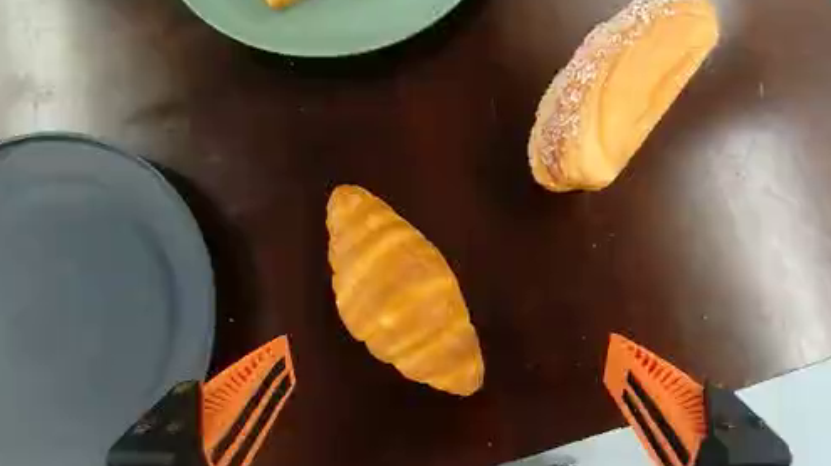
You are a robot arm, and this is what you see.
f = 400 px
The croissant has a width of 68 millimetres.
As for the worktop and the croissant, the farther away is the worktop.
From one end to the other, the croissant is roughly 129 millimetres.
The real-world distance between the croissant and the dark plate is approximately 246 millimetres.
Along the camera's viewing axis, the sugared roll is 213 millimetres out.
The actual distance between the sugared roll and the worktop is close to 111 millimetres.
